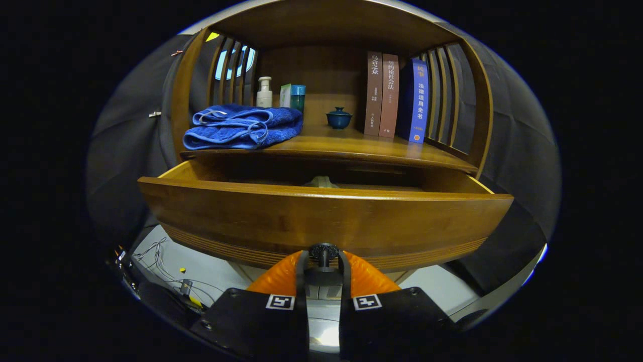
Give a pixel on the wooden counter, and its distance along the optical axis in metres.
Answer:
(352, 143), 0.249 metres

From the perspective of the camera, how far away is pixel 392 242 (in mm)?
138

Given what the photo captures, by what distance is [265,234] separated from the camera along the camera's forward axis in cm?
13.6

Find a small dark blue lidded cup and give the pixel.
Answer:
(339, 119)

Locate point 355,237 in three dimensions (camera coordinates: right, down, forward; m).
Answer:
(0.026, 0.049, 0.134)

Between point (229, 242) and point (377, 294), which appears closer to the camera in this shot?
point (377, 294)

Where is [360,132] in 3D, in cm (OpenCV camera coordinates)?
(8.6, -15.1, 36.9)

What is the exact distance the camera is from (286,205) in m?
0.121

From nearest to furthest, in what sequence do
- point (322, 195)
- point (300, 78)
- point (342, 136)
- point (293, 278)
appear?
point (293, 278)
point (322, 195)
point (342, 136)
point (300, 78)

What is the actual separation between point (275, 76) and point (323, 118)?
0.254 m

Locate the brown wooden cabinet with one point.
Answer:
(201, 90)

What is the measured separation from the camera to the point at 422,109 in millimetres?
289

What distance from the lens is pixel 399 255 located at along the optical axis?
0.147 meters

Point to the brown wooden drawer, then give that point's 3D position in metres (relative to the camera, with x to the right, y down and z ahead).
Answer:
[321, 221], at (-0.002, 0.030, 0.127)

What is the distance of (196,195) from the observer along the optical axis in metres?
0.119

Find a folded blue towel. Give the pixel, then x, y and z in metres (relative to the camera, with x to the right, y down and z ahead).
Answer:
(243, 127), at (-0.111, -0.094, 0.192)

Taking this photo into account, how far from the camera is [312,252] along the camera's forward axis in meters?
0.133

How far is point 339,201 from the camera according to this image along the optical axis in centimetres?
11.9

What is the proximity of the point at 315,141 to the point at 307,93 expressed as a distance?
1.109 ft

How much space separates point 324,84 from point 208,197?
1.674ft

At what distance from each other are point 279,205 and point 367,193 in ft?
0.224

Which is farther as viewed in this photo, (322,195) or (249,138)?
(249,138)
